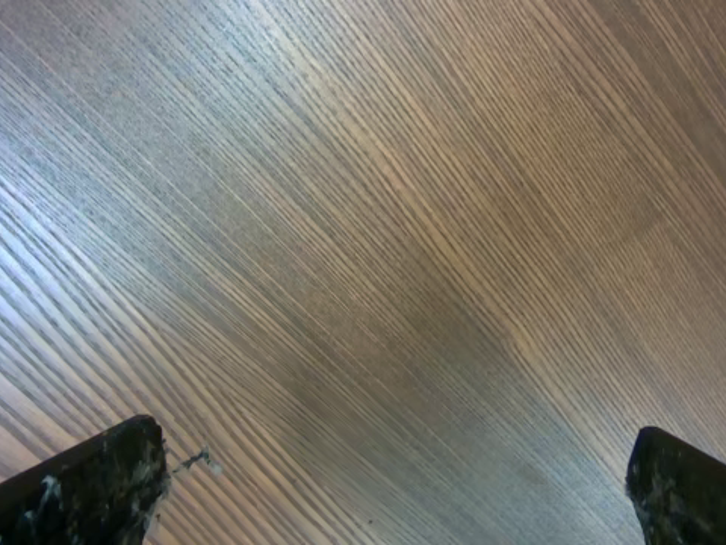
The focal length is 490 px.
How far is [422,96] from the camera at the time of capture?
21.6 cm

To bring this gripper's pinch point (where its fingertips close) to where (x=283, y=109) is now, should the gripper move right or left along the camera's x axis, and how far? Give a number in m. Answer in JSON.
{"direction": "left", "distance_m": 0.041}

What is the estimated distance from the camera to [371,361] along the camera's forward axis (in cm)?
24.5

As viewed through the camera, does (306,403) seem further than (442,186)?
Yes

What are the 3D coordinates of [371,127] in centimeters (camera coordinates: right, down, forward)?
(0.4, -6.4, 21.9)

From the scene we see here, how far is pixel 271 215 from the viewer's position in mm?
228

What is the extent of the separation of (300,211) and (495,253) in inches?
3.72

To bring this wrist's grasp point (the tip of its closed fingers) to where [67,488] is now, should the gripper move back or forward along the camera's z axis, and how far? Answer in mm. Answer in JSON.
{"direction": "back", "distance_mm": 23}

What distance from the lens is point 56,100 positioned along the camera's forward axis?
0.216m

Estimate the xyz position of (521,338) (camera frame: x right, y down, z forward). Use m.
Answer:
(0.080, 0.033, 0.243)

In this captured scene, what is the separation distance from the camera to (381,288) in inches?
9.32

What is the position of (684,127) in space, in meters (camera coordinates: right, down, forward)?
(0.153, -0.069, 0.220)

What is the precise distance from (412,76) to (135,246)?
0.478 ft

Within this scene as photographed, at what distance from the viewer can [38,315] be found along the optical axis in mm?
238

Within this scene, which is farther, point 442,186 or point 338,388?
point 338,388

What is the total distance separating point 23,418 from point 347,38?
236 millimetres

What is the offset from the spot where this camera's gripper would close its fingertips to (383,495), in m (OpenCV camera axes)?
(0.004, 0.086, 0.169)

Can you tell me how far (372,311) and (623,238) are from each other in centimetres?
12.9

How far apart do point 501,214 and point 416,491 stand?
0.155 m

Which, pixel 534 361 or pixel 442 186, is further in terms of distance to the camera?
pixel 534 361

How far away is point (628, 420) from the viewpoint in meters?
0.255

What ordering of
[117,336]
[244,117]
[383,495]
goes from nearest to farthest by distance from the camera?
[244,117] → [117,336] → [383,495]

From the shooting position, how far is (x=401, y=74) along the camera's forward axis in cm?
21.4

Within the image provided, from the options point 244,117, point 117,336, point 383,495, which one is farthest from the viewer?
point 383,495

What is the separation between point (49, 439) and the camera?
9.99 inches

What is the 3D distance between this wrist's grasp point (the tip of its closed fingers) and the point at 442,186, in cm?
15.3

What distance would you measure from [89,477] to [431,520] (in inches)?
9.15
